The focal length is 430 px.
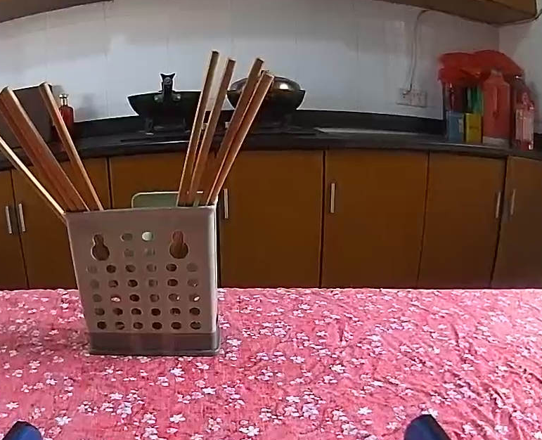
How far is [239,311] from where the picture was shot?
1.594 feet

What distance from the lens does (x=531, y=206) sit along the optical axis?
167.9 cm

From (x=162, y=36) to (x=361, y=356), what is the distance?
1889 mm

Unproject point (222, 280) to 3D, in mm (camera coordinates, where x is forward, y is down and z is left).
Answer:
(1601, 225, 180)

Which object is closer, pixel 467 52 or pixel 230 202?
pixel 230 202

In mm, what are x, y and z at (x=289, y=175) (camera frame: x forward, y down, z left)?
(1536, -159, -65)

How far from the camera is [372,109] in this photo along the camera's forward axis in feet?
6.846

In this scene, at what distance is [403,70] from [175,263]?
202.9 cm

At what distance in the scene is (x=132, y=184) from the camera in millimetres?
1469

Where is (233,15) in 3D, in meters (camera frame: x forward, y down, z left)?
(1.910, -0.983, 0.151)

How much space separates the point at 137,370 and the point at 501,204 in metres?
1.717

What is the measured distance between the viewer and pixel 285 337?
42.8 cm

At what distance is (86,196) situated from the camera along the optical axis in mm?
346

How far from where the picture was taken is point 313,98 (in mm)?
2042

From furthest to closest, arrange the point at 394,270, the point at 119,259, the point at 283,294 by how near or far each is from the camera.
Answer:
1. the point at 394,270
2. the point at 283,294
3. the point at 119,259

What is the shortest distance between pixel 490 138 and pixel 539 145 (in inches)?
10.46

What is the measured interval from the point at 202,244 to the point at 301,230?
123.9cm

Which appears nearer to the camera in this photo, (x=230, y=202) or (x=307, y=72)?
(x=230, y=202)

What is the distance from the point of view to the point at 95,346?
381mm

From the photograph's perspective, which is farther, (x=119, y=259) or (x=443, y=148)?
(x=443, y=148)

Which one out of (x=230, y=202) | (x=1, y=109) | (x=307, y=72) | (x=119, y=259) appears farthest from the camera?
(x=307, y=72)

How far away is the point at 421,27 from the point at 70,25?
5.672 feet

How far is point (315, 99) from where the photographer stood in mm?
2045
